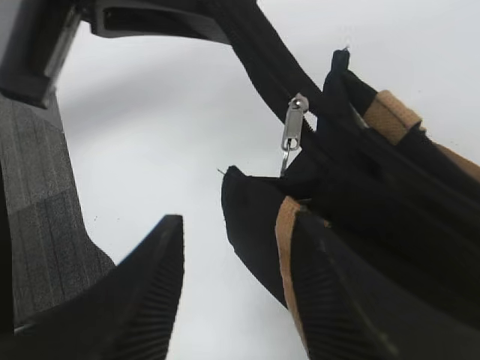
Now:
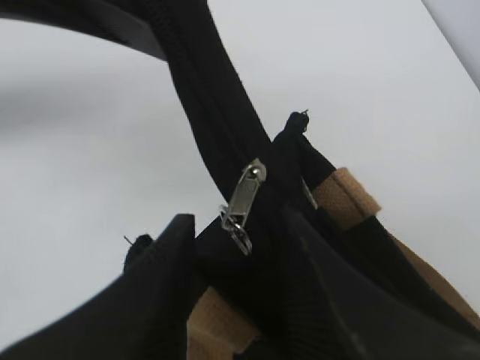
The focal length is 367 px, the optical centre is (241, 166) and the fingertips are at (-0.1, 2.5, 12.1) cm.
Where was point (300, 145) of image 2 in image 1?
[345, 78]
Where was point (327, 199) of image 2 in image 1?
[376, 120]
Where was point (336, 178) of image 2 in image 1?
[379, 100]
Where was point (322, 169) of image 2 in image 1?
[366, 95]
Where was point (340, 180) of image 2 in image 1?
[382, 101]
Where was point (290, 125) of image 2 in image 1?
[334, 63]
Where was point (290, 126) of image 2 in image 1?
[335, 63]
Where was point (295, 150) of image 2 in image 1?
[342, 83]
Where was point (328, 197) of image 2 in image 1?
[376, 118]
